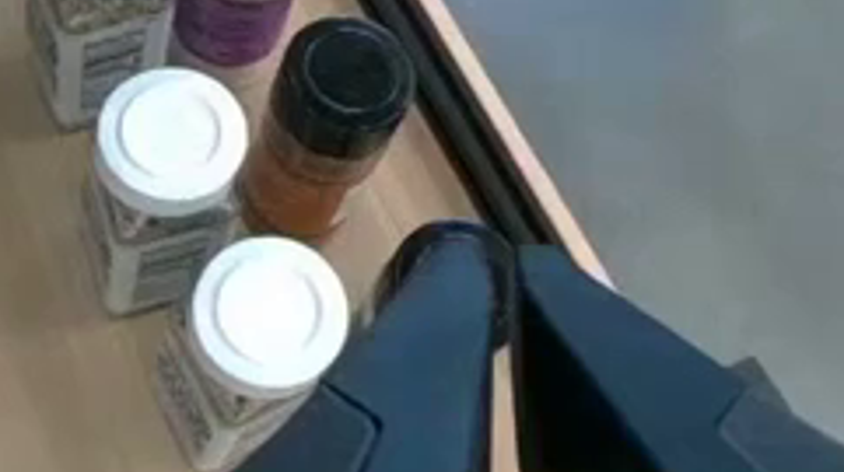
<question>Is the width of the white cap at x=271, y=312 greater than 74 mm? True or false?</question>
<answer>False</answer>
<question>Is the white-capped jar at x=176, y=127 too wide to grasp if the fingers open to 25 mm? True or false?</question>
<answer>True</answer>
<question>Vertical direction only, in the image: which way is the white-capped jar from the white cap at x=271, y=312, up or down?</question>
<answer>up</answer>
